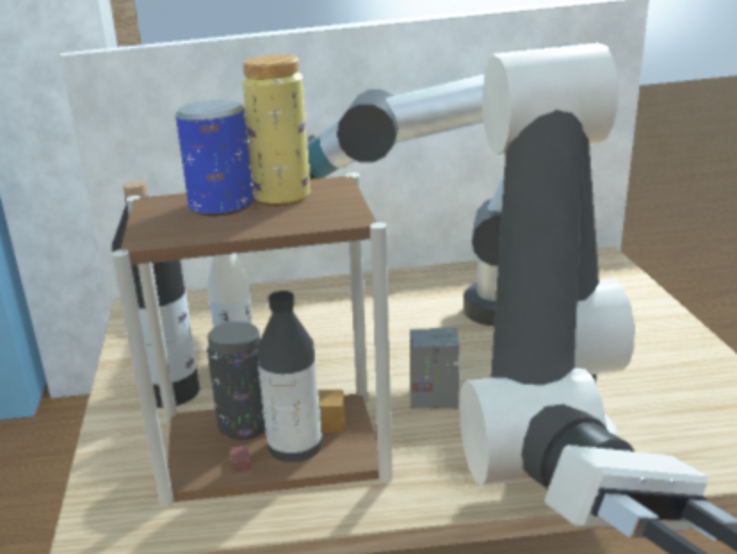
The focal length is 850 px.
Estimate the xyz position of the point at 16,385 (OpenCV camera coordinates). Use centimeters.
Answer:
(-99.4, 30.3, 230.1)

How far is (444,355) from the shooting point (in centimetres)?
110.8

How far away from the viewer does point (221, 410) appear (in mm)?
1046

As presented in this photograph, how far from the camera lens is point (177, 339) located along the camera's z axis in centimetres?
113.3

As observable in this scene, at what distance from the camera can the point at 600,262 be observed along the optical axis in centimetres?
156.4

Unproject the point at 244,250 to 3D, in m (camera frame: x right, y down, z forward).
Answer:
(-0.126, -0.027, 0.862)

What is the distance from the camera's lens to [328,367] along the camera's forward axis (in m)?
1.252

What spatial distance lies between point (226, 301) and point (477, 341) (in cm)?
38.9

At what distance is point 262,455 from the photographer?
1029 millimetres

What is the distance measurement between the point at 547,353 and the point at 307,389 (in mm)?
285

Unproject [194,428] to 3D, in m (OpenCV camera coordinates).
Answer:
(-0.228, 0.198, 1.088)

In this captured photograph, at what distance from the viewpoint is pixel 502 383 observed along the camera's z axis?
0.842 m

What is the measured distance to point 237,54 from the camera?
4.545 ft

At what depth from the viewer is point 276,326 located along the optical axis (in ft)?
3.144
